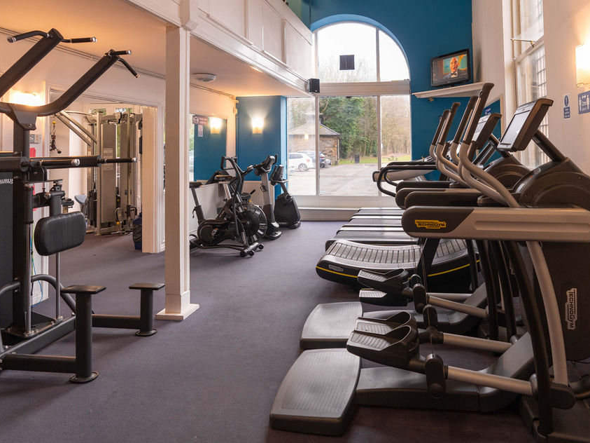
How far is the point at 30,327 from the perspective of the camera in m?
2.85

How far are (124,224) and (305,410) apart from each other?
6909mm

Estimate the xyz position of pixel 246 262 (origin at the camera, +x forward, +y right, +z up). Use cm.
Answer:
(571, -62, -52)

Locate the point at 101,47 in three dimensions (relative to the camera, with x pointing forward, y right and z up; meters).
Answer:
(4.74, -2.02, 1.82)

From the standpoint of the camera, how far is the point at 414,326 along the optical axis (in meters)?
2.31

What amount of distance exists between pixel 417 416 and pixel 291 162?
26.6 ft

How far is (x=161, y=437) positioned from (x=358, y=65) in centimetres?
861

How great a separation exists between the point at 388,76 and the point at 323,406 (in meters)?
8.22

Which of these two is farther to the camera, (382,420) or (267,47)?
(267,47)

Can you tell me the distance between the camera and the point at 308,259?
577cm

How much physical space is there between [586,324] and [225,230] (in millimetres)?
5037

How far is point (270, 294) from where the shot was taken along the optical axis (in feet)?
13.9

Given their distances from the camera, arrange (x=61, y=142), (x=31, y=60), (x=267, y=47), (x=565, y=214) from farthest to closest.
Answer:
(x=61, y=142) → (x=267, y=47) → (x=31, y=60) → (x=565, y=214)

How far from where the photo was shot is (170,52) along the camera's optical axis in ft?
11.7

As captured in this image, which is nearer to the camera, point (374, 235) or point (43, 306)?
point (43, 306)

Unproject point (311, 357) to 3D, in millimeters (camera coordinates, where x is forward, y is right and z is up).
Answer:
(2563, 98, -779)

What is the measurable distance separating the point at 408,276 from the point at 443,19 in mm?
6763

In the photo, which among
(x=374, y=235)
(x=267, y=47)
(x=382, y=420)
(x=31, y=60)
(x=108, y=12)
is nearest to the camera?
(x=382, y=420)

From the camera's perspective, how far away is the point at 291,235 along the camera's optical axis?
25.2ft

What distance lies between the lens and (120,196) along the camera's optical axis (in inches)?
317

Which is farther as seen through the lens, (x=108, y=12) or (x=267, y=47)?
(x=267, y=47)

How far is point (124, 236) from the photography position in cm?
774

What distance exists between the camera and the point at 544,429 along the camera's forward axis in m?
1.75
